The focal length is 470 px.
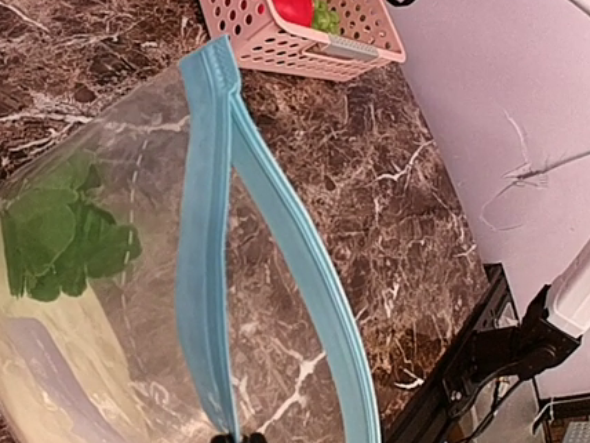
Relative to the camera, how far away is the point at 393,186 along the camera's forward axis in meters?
0.547

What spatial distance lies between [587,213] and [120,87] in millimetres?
664

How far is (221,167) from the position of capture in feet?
0.325

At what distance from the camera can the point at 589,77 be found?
572 mm

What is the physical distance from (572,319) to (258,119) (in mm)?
394

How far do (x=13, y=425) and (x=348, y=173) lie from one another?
38.3cm

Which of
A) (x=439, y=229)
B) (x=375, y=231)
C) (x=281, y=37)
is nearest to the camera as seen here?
(x=281, y=37)

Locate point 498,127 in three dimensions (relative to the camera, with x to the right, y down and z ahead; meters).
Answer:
(0.319, -0.140, 0.682)

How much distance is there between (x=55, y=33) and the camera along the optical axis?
0.286 meters

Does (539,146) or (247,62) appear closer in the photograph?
(247,62)

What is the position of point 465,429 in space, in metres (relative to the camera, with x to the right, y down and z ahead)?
(0.219, 0.258, 0.531)

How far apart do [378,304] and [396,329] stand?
0.038 meters

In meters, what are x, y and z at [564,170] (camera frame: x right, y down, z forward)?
(0.412, -0.072, 0.639)

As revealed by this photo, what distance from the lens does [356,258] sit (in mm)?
458

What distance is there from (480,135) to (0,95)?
663 mm

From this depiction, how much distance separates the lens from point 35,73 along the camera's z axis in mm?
268

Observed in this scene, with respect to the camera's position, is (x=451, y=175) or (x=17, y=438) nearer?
(x=17, y=438)

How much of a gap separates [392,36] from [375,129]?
0.115m

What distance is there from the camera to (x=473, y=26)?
652mm

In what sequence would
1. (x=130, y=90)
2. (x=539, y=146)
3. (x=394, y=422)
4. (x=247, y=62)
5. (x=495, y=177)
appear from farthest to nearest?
(x=495, y=177)
(x=539, y=146)
(x=394, y=422)
(x=247, y=62)
(x=130, y=90)

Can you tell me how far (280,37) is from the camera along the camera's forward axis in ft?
1.210

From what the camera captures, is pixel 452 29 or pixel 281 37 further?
pixel 452 29

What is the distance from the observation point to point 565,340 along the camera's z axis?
46.2 centimetres
